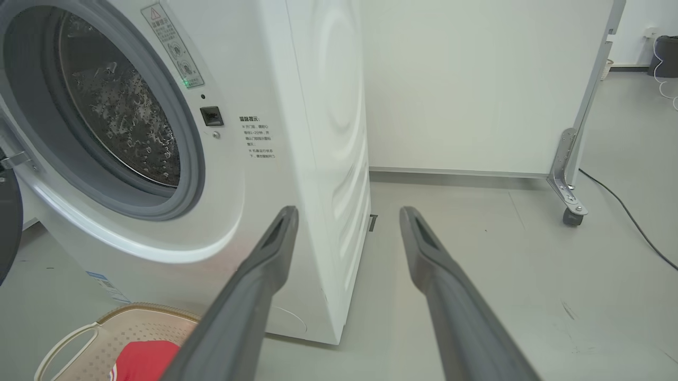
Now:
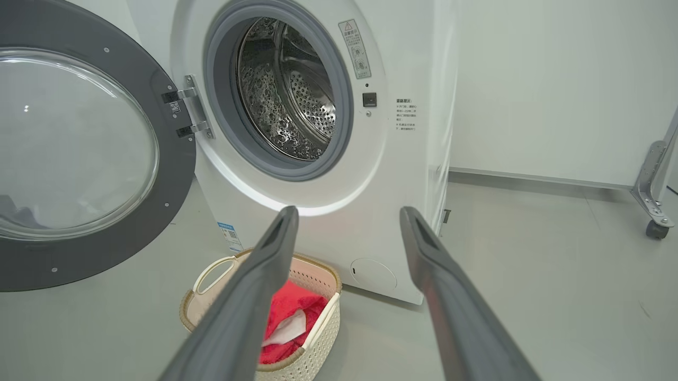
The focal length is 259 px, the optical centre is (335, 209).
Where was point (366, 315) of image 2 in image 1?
[280, 364]
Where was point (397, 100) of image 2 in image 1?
[241, 119]
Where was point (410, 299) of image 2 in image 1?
[326, 340]
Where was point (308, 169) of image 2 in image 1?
[167, 205]
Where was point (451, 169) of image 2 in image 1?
[375, 170]
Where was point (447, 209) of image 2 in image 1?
[373, 215]
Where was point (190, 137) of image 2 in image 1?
[3, 177]
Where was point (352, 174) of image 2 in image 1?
[222, 210]
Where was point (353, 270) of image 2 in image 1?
hidden
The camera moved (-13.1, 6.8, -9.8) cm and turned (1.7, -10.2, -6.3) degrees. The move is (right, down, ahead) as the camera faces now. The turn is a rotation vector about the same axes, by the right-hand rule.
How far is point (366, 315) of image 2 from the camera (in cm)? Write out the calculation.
Match in image 1: (280, 364)
Lens distortion: small
With the camera's turn undone = (280, 364) rotated by (-1.7, 10.2, 6.3) degrees = (309, 366)
Shift in x = 309 - 366 = -57 px
Pixels from centre = 309 - 335 = -26 px
Depth = (focal length * move right - pixels from centre * move ahead) / shift = (259 * (-13.1) - (-26) * (-9.8)) / (-57) = (-3392.9 - 254.8) / (-57) = -3647.7 / (-57) = 64.0 cm
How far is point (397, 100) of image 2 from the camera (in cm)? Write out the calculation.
Match in image 1: (241, 119)
Lens distortion: small
With the camera's turn undone = (241, 119) rotated by (-1.7, 10.2, 6.3) degrees = (300, 124)
Shift in x = 300 - 397 = -97 px
Pixels from centre = 300 - 335 = -35 px
Depth = (focal length * move right - pixels from centre * move ahead) / shift = (259 * (-13.1) - (-35) * (-9.8)) / (-97) = (-3392.9 - 343) / (-97) = -3735.9 / (-97) = 38.5 cm
